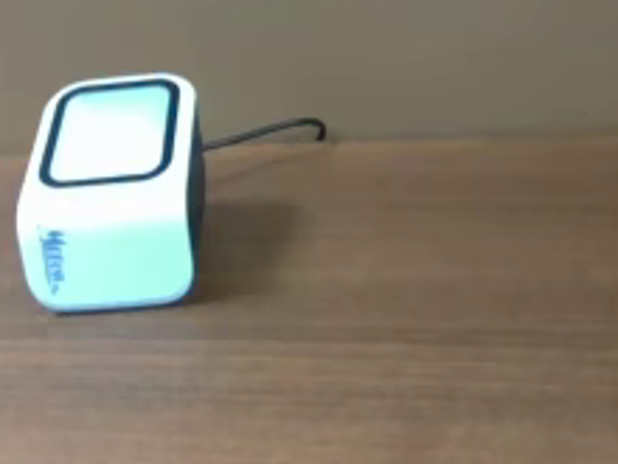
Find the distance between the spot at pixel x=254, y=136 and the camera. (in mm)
Around 647 millimetres
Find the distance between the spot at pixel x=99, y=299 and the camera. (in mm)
Around 476 millimetres
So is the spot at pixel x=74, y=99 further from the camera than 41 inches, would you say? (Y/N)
N
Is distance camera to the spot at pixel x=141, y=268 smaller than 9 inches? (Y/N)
N
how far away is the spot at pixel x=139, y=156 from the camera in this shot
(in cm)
Around 47.9 centimetres
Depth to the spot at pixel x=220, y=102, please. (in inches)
Around 25.2 inches
